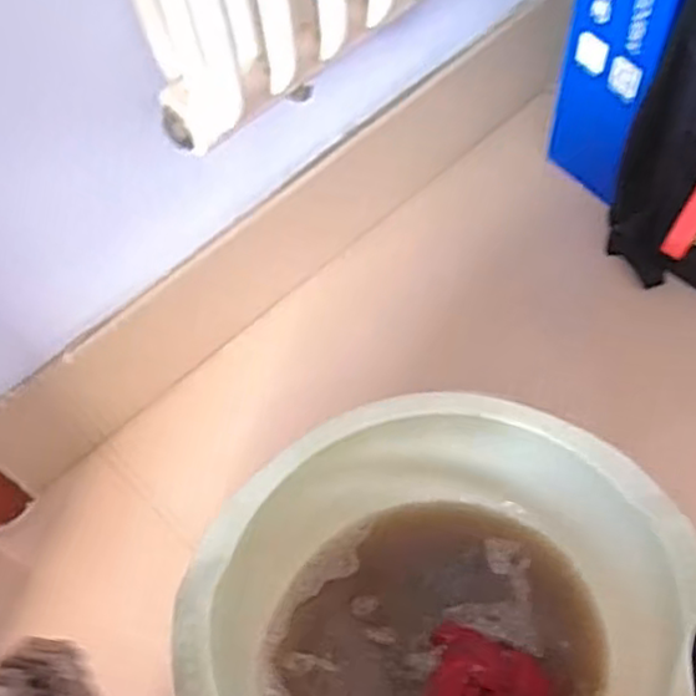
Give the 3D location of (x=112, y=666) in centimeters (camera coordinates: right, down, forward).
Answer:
(-22.3, 30.4, 72.9)

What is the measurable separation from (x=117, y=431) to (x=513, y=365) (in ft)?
1.717

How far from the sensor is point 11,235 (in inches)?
28.05

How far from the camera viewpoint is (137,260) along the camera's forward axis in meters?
0.793

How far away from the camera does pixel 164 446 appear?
0.842m

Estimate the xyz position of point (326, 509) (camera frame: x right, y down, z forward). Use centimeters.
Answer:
(-1.9, 15.6, 73.8)

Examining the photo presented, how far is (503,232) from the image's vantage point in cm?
106.0

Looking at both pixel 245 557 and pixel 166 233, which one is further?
pixel 166 233

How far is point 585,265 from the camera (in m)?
1.082

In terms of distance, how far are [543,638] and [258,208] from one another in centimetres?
49.9

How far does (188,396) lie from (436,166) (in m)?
0.400

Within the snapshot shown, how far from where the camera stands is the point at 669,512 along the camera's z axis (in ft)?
1.878

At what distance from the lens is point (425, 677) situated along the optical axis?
646 millimetres

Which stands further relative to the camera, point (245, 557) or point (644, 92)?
point (644, 92)

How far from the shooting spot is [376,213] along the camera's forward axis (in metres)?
0.979

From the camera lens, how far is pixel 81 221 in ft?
2.476

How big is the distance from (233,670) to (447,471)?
0.951ft

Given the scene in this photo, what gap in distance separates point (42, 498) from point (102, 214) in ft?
0.926

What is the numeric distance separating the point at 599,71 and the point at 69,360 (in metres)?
0.591

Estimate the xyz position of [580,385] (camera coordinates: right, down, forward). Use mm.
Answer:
(325, 57, 1094)
